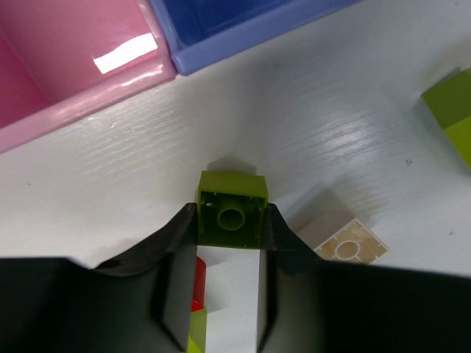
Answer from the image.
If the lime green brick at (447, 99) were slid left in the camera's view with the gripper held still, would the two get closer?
yes
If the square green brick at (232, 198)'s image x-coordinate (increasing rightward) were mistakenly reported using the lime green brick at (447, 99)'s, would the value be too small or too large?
too large
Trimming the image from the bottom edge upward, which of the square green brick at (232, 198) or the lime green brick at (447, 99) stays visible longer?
the lime green brick
